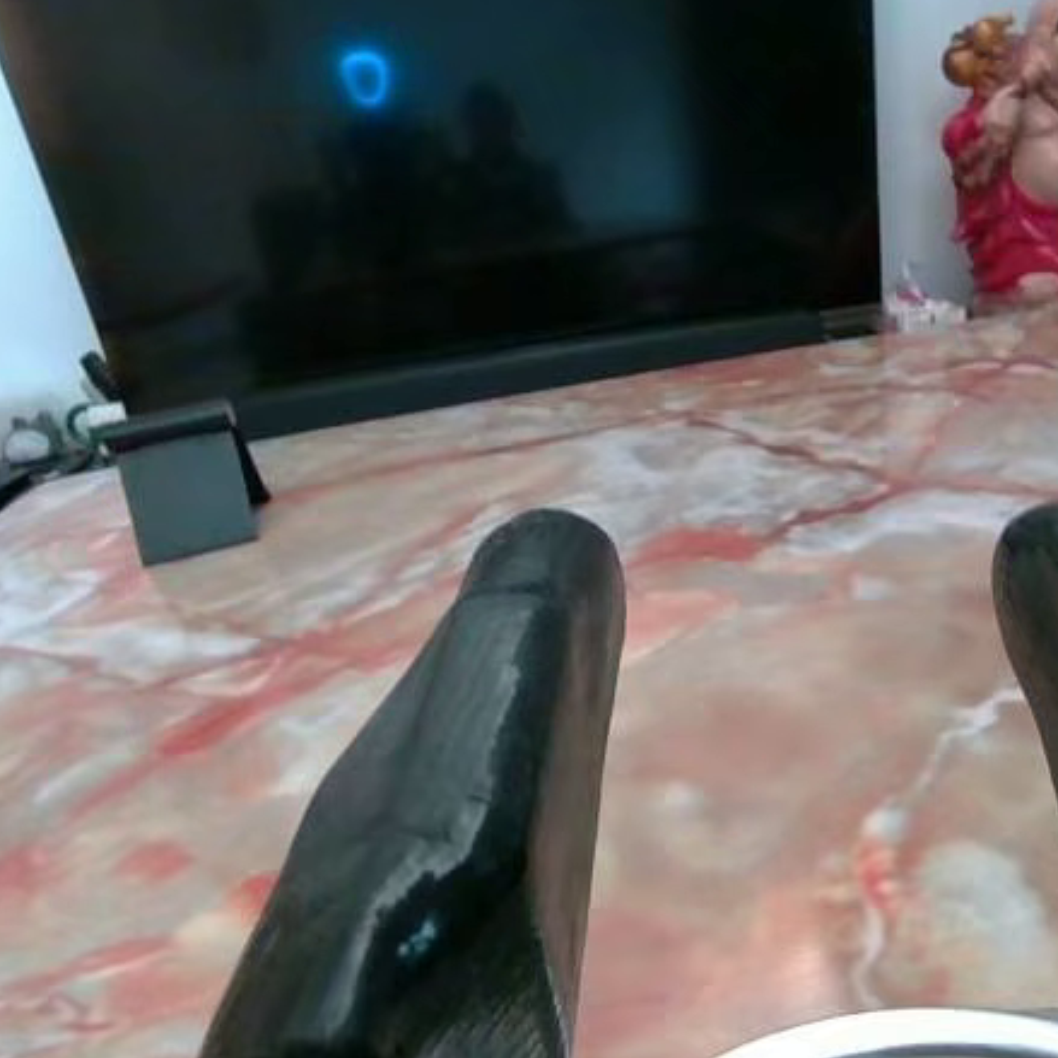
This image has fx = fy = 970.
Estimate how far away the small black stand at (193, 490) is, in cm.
56.4
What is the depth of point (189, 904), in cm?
28.9
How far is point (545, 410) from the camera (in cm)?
75.5
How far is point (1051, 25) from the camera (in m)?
1.283
